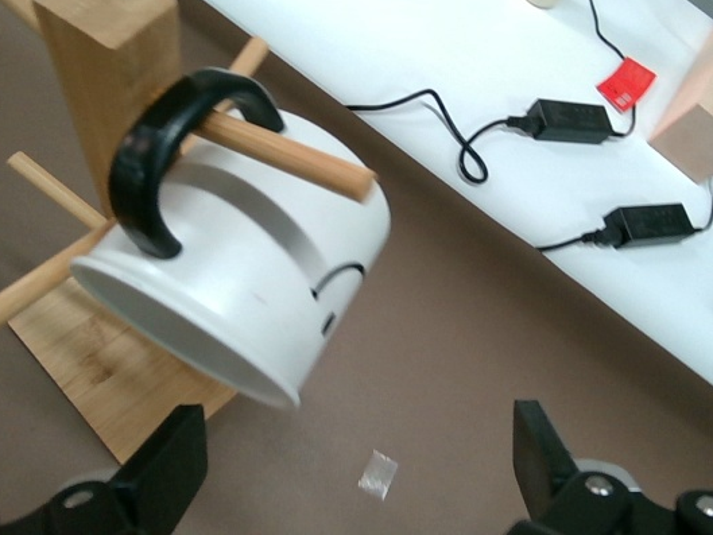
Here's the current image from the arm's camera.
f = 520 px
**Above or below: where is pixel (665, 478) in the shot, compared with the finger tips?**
below

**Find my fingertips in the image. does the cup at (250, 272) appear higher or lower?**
higher

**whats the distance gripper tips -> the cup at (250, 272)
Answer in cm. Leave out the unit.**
6

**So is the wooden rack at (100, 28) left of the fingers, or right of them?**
left

